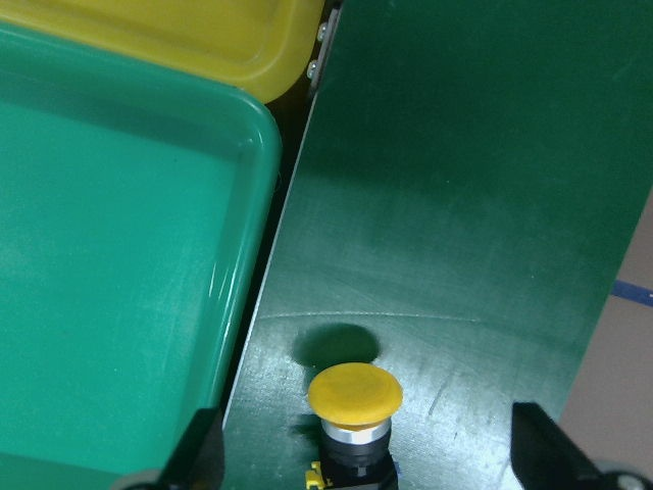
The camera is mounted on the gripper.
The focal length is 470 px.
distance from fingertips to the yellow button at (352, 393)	3.6 centimetres.
